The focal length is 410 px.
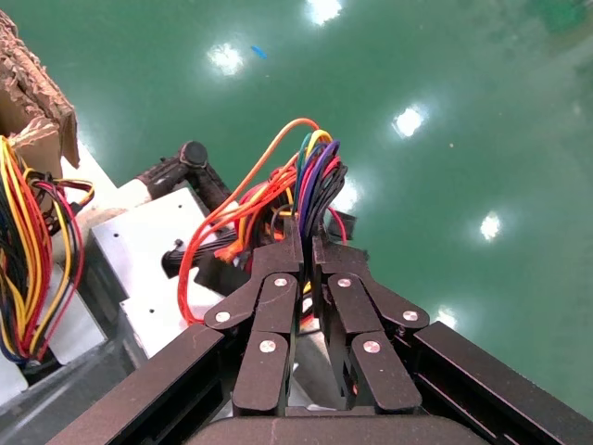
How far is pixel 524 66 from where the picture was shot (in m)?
3.144

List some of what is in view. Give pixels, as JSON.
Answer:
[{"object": "wires", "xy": [302, 185]}]

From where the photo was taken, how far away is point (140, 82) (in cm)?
142.6

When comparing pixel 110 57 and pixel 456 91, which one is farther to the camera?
pixel 456 91

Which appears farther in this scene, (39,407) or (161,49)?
(161,49)

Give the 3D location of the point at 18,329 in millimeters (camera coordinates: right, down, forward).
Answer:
(-160, 62, 222)

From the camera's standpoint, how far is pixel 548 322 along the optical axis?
228.0cm

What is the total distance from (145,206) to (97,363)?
0.185 m

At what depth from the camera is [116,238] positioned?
11.70 inches

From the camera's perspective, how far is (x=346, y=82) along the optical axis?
201.1 centimetres

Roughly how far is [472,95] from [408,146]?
826 millimetres

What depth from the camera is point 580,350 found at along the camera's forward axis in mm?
2366

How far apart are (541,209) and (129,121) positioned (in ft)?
8.148

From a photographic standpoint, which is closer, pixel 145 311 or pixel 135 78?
pixel 145 311

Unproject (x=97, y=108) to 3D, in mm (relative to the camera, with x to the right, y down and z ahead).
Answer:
(-665, -379, 1317)

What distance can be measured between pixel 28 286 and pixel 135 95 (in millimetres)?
1337

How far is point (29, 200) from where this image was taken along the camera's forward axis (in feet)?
0.727

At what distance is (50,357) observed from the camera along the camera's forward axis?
26.5 cm
